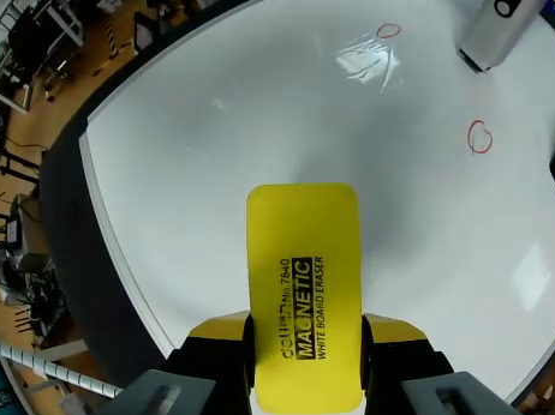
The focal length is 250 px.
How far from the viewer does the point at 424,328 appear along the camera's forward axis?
163mm

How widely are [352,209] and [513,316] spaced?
22.3cm

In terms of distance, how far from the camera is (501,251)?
0.525ft

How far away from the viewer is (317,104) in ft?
0.687

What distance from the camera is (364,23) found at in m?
0.221

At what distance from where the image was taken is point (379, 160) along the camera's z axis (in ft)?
0.633

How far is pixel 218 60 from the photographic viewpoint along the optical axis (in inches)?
9.34

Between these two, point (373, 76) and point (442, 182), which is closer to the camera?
point (442, 182)

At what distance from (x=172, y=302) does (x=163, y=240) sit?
0.055 meters

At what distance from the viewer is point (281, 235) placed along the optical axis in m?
0.099

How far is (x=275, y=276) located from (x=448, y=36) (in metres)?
0.334

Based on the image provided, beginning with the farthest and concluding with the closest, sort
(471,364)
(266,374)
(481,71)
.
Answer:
(481,71), (471,364), (266,374)

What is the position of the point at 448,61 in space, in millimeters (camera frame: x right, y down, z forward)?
(184, -165, 199)

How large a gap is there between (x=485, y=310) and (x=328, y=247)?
0.617 ft

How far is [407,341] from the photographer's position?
0.072m

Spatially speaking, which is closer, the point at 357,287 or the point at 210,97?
the point at 357,287

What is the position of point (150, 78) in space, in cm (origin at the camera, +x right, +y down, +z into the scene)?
(-15.8, -15.3, 25.0)
